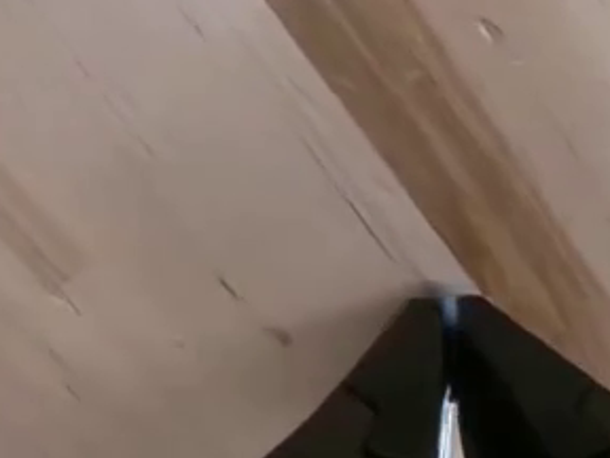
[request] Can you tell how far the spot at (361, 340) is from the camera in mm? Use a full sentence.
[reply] The spot at (361, 340) appears at a camera distance of 104mm.
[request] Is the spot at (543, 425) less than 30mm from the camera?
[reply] No.
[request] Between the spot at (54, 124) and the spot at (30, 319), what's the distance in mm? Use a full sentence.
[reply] A string stretched from the spot at (54, 124) to the spot at (30, 319) would measure 31mm.
